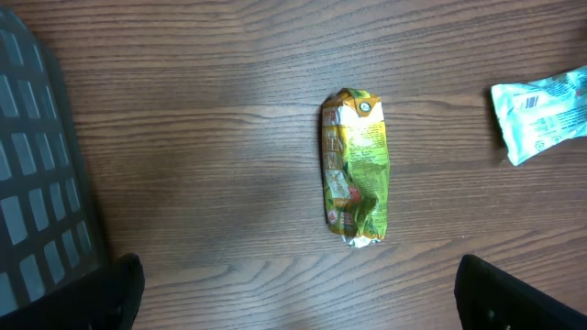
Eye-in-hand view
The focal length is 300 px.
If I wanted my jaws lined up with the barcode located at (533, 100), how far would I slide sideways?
About 25.0 cm to the right, I think.
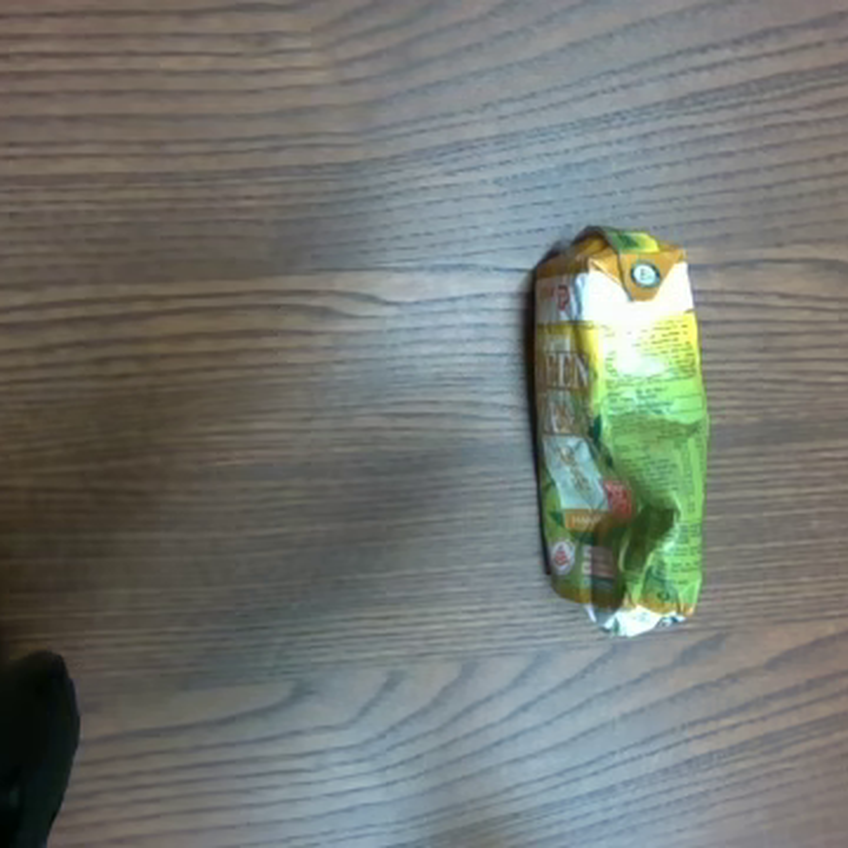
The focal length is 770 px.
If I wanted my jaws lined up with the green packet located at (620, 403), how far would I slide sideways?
About 5.3 cm to the right, I think.
